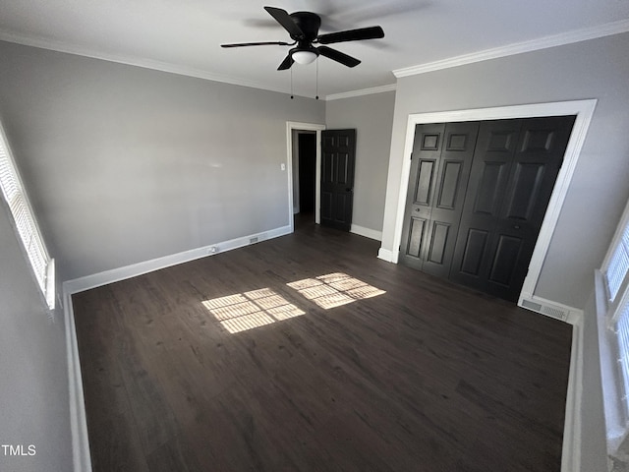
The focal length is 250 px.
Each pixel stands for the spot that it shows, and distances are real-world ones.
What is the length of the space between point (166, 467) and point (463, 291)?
3.29 m

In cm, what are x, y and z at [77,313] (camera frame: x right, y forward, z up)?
(-249, 262, -81)

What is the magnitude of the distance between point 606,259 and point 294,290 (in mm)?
3072

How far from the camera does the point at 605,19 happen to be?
1.89 m

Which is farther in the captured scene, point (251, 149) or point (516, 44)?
point (251, 149)

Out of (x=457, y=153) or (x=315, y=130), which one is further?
(x=315, y=130)

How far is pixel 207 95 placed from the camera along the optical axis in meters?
3.57

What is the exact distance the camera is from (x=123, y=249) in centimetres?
327

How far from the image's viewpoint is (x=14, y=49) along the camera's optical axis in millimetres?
2312

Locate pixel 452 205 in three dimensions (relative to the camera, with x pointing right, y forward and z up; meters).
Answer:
(1.77, 3.20, 0.40)

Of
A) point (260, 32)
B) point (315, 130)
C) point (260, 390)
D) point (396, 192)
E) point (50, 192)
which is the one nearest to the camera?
point (260, 390)

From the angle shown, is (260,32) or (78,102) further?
(78,102)

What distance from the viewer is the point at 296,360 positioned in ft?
6.94

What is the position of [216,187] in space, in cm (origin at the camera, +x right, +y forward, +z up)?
(-155, 396, 77)

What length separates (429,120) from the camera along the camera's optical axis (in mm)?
3172

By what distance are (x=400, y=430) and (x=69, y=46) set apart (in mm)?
4479

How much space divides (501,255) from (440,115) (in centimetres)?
182

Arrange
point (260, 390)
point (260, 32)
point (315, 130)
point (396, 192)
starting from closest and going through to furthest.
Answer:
point (260, 390), point (260, 32), point (396, 192), point (315, 130)

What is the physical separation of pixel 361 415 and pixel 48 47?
4299 millimetres

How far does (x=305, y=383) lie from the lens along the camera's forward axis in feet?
6.28

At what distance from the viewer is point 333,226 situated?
5.55m

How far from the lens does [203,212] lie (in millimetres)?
3916

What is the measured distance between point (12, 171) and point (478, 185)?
471 centimetres
